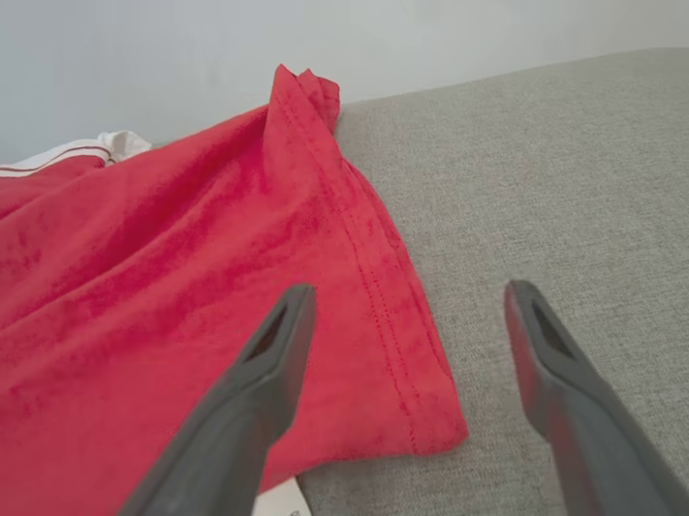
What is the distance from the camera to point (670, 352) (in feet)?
0.490

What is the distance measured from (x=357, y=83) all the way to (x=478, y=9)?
0.156 metres

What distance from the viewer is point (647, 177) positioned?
8.81 inches

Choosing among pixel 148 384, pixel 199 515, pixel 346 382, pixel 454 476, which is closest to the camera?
pixel 199 515

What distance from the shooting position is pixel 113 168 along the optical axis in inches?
10.85

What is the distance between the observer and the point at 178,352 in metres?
0.204

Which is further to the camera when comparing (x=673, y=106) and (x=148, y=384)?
(x=673, y=106)

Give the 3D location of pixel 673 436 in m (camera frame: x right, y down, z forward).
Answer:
(0.103, 0.056, 0.129)

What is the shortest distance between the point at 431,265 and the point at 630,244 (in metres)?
0.090

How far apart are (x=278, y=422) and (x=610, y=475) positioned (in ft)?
0.185

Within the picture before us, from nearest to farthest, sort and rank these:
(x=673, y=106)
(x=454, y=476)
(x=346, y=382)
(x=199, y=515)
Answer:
(x=199, y=515) → (x=454, y=476) → (x=346, y=382) → (x=673, y=106)

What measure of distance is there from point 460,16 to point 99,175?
0.413 metres

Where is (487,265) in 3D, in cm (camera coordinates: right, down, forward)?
(6.3, 0.3, 20.2)

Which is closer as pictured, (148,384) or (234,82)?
(148,384)

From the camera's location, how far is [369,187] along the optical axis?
10.44 inches

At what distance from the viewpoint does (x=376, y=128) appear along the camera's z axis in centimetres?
34.3

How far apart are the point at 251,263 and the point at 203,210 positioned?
0.055 metres

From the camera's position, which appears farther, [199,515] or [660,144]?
[660,144]

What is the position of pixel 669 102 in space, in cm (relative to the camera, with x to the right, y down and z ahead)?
(21.6, -10.6, 28.6)

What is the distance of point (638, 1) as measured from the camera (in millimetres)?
487

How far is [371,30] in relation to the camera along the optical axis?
0.527m

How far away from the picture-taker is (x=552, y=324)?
0.088m

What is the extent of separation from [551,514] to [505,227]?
0.130 metres
